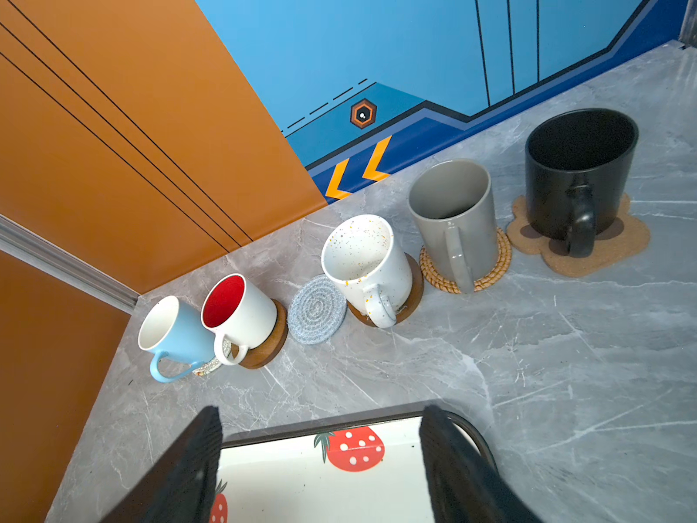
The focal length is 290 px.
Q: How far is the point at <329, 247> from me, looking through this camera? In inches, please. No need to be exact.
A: 14 inches
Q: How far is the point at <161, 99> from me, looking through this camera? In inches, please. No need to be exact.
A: 17 inches
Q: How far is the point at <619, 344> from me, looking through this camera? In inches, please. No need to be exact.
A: 11 inches
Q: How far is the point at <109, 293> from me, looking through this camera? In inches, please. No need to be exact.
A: 28 inches
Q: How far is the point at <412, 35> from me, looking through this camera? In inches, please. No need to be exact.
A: 16 inches
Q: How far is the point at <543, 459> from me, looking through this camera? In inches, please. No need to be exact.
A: 10 inches
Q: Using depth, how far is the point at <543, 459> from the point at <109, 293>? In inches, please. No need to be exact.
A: 36 inches
